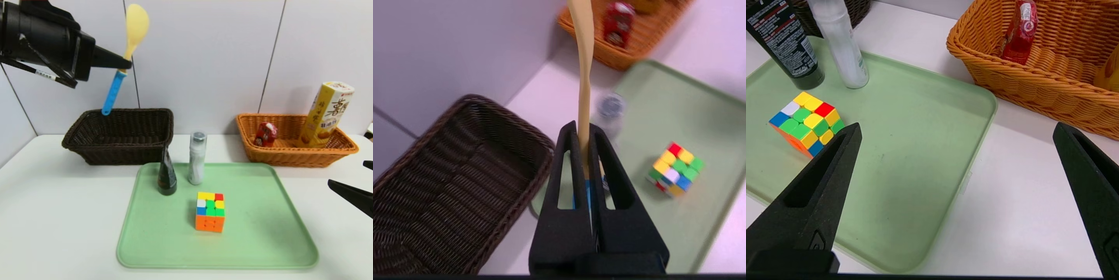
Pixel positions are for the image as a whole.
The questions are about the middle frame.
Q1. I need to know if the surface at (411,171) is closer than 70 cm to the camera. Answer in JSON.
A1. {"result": true}

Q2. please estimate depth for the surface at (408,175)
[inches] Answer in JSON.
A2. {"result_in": 14.9}

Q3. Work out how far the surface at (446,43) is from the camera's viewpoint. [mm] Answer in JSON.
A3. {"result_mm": 330}

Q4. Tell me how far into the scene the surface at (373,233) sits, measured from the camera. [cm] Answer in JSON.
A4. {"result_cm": 36.9}

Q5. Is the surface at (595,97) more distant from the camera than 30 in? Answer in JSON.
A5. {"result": false}

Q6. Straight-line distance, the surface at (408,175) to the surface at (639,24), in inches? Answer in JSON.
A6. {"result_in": 21.6}

